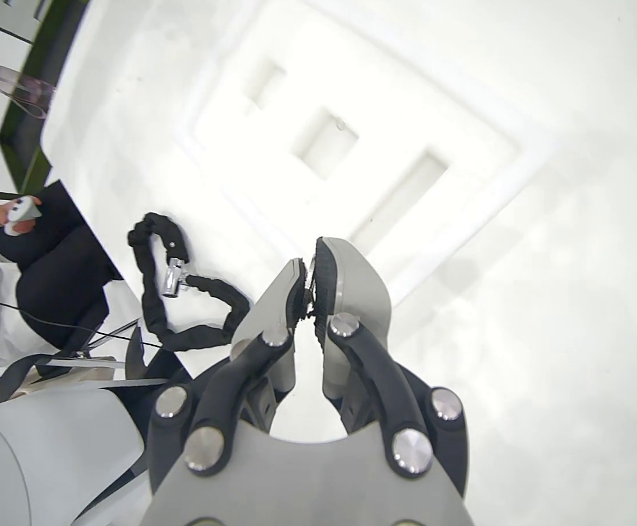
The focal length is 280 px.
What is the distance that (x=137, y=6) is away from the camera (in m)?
0.367

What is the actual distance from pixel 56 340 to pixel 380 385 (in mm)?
968

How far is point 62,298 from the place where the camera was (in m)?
0.642

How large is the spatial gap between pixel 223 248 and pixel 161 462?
0.988 ft

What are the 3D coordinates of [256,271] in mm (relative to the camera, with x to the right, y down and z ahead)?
(-76, 11, 328)

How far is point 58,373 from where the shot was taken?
826 mm

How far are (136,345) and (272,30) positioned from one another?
2.847 feet

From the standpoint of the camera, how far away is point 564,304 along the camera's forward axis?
0.206 meters

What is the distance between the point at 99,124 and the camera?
426mm

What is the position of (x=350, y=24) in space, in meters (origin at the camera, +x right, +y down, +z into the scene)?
(0.027, -0.205, 0.224)

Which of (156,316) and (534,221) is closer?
(534,221)

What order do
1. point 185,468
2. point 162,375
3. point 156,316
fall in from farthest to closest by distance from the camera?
1. point 162,375
2. point 156,316
3. point 185,468

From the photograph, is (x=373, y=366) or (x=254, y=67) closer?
(x=373, y=366)

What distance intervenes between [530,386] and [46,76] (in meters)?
1.419

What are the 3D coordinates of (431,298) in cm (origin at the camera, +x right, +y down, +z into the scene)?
(10.2, 3.3, 24.8)

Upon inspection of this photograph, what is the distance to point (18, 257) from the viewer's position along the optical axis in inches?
25.17

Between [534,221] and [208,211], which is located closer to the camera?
[534,221]

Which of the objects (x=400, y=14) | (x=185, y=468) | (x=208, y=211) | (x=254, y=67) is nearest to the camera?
(x=185, y=468)

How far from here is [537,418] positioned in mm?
220

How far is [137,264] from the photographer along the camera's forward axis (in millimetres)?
386

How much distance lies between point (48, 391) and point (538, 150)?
2.168ft

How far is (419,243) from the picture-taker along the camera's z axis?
8.50 inches
